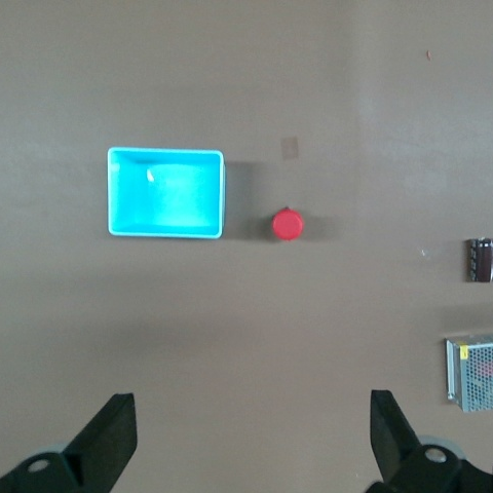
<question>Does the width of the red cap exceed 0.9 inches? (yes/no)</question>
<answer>yes</answer>
